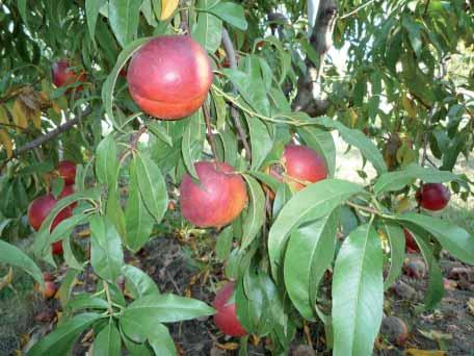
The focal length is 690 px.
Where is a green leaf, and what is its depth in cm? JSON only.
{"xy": [309, 261], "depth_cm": 59.9}
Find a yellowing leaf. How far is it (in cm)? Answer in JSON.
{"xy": [20, 115], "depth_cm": 120.9}
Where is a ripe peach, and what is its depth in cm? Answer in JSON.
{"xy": [169, 77], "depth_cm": 64.4}
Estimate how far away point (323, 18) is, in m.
1.369
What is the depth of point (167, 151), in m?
0.749
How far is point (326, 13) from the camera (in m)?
1.354
